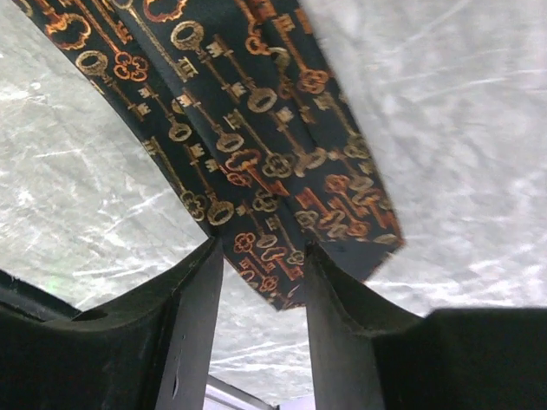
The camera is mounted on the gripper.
- Suppose you drive the end effector forward by 4 cm. Would you still come up short of the fabric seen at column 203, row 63?
- no
